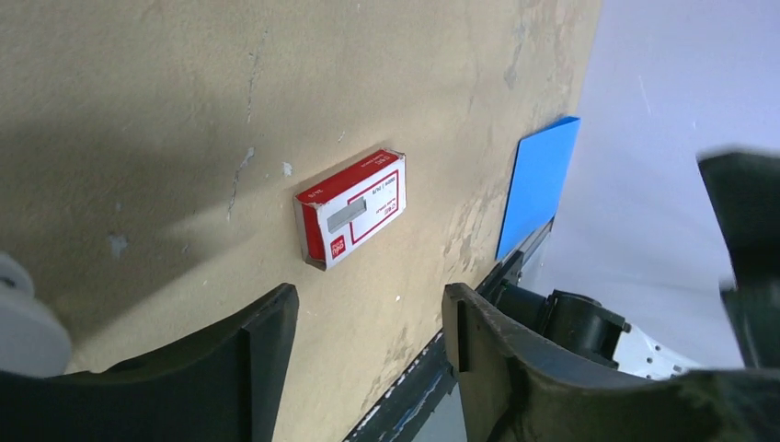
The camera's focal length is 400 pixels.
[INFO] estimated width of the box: 1.5 inches
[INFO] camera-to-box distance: 7.6 inches
